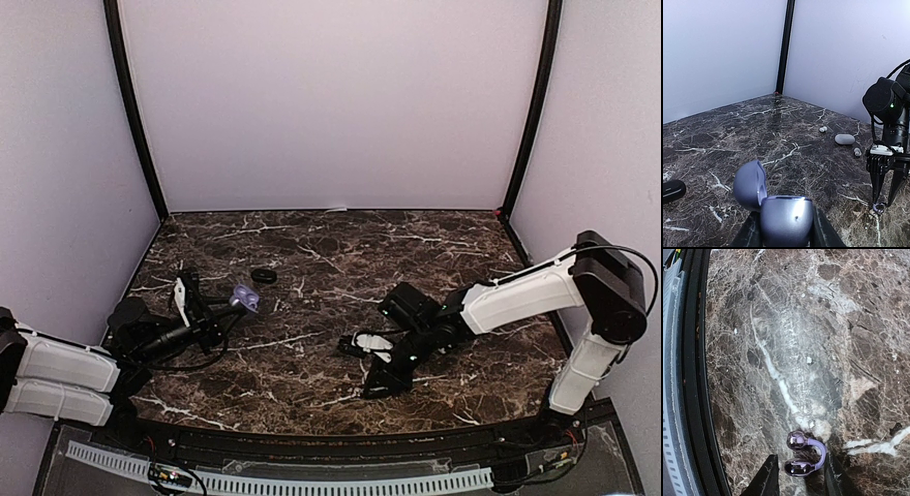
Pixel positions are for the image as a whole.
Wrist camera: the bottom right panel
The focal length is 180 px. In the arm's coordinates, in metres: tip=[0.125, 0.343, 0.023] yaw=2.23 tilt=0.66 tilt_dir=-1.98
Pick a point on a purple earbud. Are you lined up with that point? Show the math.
Purple earbud: pixel (800, 468)
Where the gripper would land if lowered vertically: (801, 462)
Offset right in the picture ≈ 0.000 m
Offset up in the picture ≈ -0.004 m
Picture right, in the arm's axes = (cos(yaw), sin(yaw)) = (cos(2.23), sin(2.23)) = (-0.612, 0.790)
Picture up, in the arm's axes = (-sin(yaw), cos(yaw)) = (-0.790, -0.612)
Move = offset right * picture right + offset up * picture up = 0.000 * (-0.612, 0.790) + (-0.004) * (-0.790, -0.612) = (0.003, 0.002) m
Goal = tip + move = (0.125, 0.343) + (0.003, 0.002) = (0.128, 0.345) m
Distance to move = sqrt(0.003^2 + 0.002^2) = 0.004 m
Lined up (within 0.02 m)? 0.004 < 0.02, so yes
